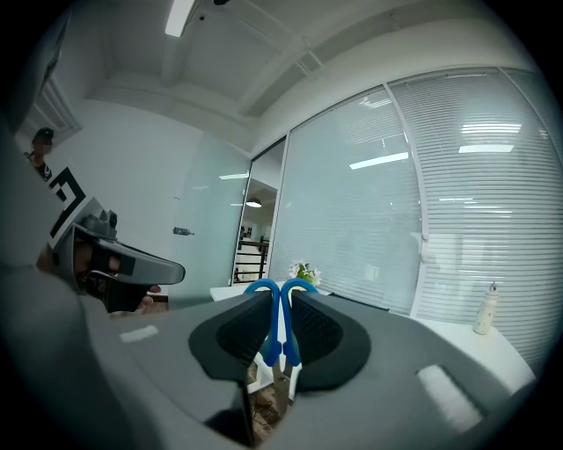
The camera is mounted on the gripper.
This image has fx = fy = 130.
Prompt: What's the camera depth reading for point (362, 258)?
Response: 0.68 m.

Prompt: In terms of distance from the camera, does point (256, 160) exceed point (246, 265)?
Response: No.

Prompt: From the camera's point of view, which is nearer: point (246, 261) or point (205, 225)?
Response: Point (205, 225).

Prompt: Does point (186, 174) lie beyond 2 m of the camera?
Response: No.

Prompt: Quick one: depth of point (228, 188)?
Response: 1.85 m.

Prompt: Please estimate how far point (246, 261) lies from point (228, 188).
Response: 1.68 m.

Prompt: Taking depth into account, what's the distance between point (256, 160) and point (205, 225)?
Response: 1.37 m.

